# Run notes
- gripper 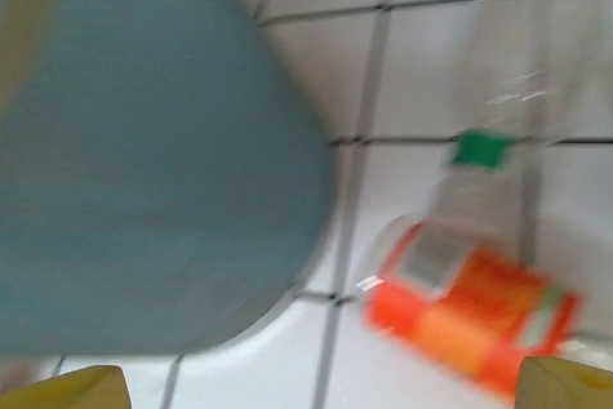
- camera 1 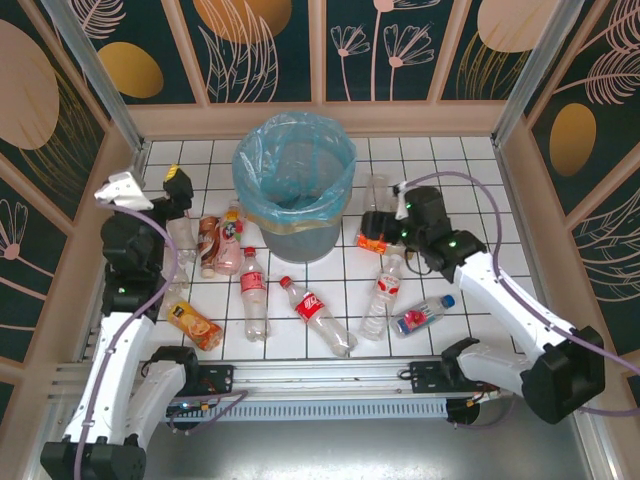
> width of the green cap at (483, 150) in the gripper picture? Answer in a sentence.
It's about 1.7 cm across.
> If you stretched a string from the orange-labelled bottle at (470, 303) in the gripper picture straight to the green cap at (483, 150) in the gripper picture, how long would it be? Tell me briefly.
Best guess: 7.8 cm.
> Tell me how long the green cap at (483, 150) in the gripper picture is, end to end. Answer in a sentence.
I'd put the green cap at (483, 150) in the gripper picture at 2.4 cm.
